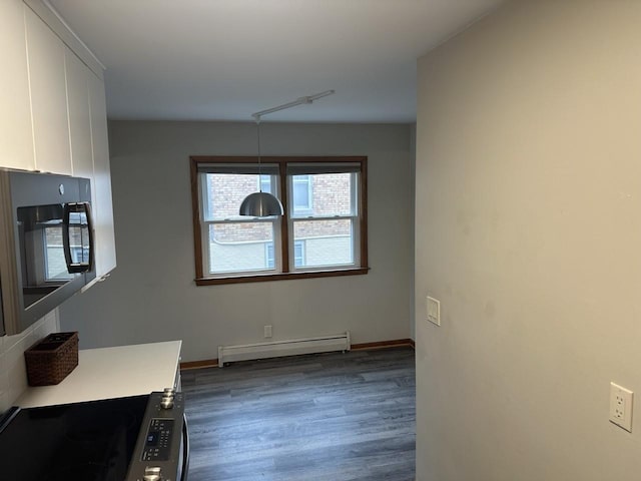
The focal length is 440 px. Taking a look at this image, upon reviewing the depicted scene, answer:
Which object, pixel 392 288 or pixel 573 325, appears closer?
pixel 573 325

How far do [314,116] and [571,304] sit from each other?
3.18m

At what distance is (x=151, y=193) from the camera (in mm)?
4242

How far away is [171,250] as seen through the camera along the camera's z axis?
171 inches

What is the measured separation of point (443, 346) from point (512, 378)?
0.49 m

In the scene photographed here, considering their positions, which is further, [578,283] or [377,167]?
[377,167]

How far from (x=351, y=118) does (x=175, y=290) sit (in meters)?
2.44

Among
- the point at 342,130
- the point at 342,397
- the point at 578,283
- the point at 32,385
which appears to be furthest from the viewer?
the point at 342,130

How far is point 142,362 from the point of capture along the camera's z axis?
2.27 meters

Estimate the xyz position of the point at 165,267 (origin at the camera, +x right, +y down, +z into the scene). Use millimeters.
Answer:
(-1538, 264, 4348)

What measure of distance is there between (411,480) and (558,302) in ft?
6.05

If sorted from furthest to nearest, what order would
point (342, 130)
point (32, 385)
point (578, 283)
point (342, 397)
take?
point (342, 130) → point (342, 397) → point (32, 385) → point (578, 283)

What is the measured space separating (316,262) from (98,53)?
3119 millimetres

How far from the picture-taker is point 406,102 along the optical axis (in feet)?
11.3

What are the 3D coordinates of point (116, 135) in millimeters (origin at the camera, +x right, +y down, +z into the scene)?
(-1915, -983, 4109)

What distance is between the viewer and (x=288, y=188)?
181 inches

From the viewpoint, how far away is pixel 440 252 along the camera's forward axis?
6.88 feet

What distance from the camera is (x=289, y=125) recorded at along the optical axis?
4.51m

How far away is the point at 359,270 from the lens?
4.81 metres

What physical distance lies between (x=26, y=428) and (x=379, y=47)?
83.9 inches

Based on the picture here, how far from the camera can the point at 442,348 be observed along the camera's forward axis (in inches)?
83.6

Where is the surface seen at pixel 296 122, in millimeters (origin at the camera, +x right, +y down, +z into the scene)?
(-242, -1209, 4492)

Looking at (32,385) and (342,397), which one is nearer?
(32,385)
